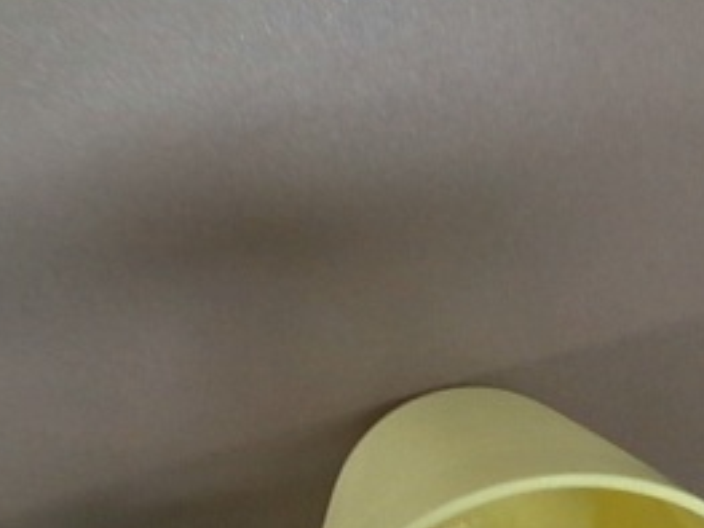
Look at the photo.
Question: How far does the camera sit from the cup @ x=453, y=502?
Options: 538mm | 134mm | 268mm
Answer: 134mm

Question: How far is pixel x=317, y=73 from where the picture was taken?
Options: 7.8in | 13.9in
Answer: 7.8in

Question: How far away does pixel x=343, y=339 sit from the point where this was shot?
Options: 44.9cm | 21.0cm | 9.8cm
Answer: 21.0cm

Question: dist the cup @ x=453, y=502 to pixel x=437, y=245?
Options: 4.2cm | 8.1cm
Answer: 8.1cm

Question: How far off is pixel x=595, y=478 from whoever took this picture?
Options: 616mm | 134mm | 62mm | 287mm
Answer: 134mm

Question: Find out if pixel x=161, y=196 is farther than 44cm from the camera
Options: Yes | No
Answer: No

